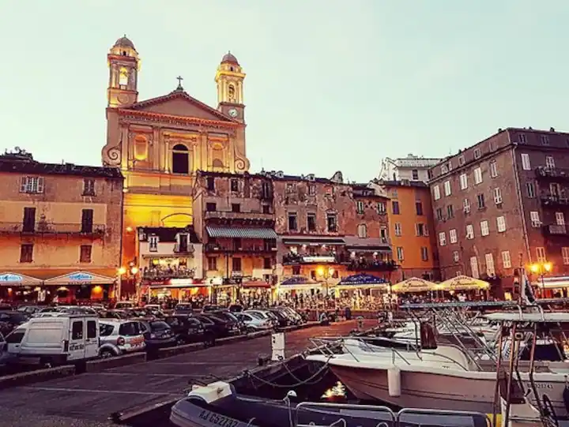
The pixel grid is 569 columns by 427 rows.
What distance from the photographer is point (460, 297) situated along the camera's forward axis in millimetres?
38844

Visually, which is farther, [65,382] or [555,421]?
[65,382]

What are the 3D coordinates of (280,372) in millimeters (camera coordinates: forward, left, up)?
(14602, 138, -5071)

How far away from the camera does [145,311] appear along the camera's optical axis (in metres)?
30.0

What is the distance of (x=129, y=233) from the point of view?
5325 cm

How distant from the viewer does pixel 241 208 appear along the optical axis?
5166cm

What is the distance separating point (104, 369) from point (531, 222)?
42.5 meters

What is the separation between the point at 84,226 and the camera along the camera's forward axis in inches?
1822

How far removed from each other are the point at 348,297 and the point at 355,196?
15.2 meters

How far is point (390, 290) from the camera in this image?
36.6m

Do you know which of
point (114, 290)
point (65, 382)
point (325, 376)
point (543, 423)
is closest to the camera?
point (543, 423)

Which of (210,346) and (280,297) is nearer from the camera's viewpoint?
(210,346)

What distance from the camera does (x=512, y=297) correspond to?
4428cm

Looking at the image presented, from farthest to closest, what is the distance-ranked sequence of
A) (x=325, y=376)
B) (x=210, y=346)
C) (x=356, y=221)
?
1. (x=356, y=221)
2. (x=210, y=346)
3. (x=325, y=376)

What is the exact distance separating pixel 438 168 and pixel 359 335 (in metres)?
43.2

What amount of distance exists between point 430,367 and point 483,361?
176cm

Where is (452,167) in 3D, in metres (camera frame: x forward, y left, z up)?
(55.94, -20.44, 5.58)

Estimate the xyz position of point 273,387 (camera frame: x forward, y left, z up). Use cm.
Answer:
(1417, 33, -536)

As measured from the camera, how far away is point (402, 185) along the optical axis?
197 ft

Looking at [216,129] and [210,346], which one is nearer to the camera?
[210,346]

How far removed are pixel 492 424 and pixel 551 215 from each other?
45.8 metres

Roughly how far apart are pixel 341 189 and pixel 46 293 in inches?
1344

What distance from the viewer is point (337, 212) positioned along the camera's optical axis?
5600cm
